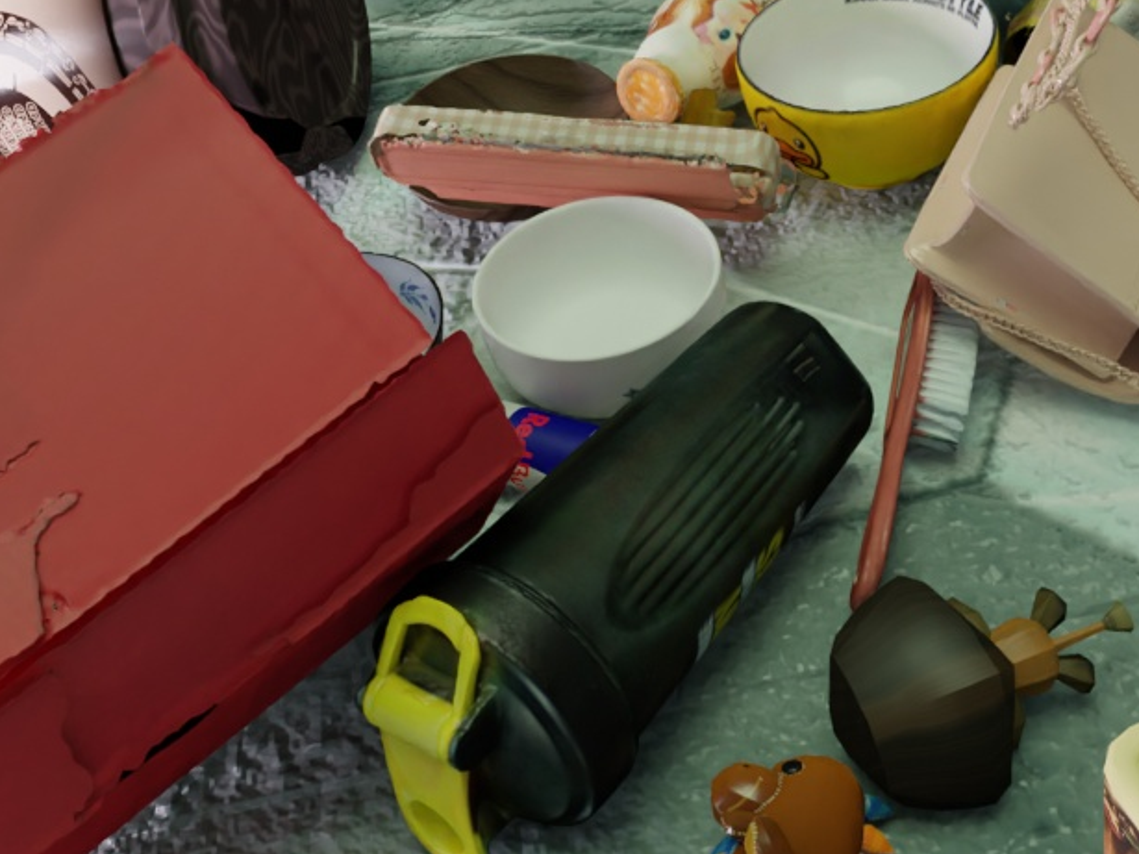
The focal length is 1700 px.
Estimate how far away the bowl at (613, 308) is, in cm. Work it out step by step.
Endpoints: (471, 306), (722, 306)
Physical span ≈ 10.5 cm
Apparent span = 722 - 471 = 251 px
Distance from the camera = focal length · physical span / apparent span = 1700 · 10.5 / 251 = 71.1 cm
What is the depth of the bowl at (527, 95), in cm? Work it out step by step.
Endpoints: (404, 102), (619, 102)
Physical span ≈ 10.5 cm
Apparent span = 619 - 404 = 215 px
Distance from the camera = focal length · physical span / apparent span = 1700 · 10.5 / 215 = 83.0 cm
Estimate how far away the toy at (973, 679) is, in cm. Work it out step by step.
Endpoints: (838, 630), (1131, 630)
Physical span ≈ 9.4 cm
Apparent span = 1131 - 838 = 293 px
Distance from the camera = focal length · physical span / apparent span = 1700 · 9.4 / 293 = 54.5 cm
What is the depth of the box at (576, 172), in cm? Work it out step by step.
Endpoints: (368, 147), (783, 177)
Physical span ≈ 18.4 cm
Apparent span = √((783 - 368)² + (177 - 147)²) = 416 px
Distance from the camera = focal length · physical span / apparent span = 1700 · 18.4 / 416 = 75.2 cm
